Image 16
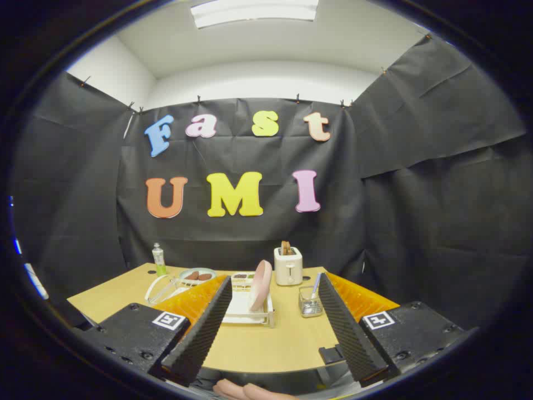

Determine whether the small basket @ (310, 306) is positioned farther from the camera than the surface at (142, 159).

no

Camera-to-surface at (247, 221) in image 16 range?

1109 mm

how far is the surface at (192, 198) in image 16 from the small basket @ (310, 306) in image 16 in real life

967 mm

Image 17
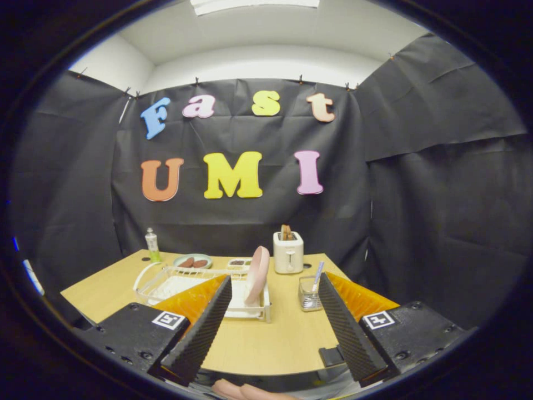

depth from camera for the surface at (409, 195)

691 mm

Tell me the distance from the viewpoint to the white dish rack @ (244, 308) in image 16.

510 mm

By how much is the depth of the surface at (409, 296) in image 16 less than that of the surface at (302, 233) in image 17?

520 mm

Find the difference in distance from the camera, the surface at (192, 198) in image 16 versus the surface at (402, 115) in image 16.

447 mm

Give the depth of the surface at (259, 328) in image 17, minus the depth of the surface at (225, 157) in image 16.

-782 mm

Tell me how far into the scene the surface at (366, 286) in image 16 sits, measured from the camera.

975 mm

